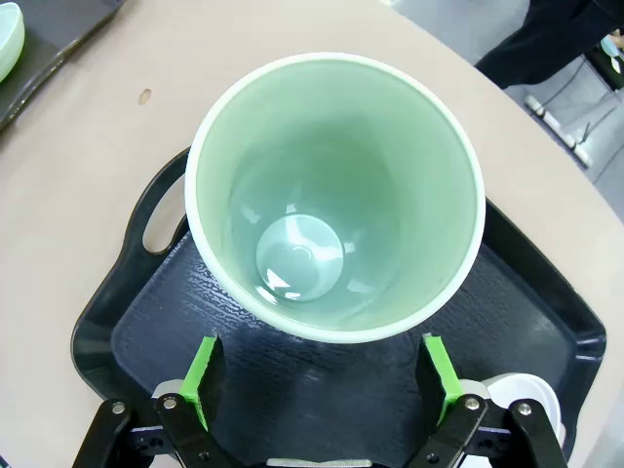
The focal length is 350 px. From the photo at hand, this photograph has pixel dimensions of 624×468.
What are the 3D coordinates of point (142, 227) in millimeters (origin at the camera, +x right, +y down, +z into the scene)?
(-116, -10, 218)

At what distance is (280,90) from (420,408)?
0.793 ft

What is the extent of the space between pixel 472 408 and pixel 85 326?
235 mm

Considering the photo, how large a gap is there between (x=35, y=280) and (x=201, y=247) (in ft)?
0.80

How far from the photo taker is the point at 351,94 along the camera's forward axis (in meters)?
0.12

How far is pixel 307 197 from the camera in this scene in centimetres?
20.4

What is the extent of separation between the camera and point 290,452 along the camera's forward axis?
0.744 ft

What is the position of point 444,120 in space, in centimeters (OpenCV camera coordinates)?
(4.1, -3.9, 10.3)

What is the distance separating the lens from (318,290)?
230mm

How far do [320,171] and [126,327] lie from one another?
17.8cm

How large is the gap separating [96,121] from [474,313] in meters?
0.36

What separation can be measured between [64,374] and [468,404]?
0.28m

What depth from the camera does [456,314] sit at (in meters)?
0.26

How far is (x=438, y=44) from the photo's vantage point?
0.31 m

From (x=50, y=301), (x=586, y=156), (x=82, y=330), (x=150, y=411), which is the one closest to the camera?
(x=150, y=411)

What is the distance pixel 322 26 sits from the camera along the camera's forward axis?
11.66 inches

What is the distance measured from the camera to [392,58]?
0.30 metres

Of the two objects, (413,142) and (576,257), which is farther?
(576,257)

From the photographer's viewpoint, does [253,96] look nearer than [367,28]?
Yes

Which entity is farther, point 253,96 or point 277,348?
point 277,348

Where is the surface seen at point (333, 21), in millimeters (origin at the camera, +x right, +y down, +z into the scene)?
(17, -215, 299)

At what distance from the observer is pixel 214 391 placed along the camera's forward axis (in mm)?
116

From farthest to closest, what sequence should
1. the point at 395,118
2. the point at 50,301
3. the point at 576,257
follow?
the point at 576,257 → the point at 50,301 → the point at 395,118
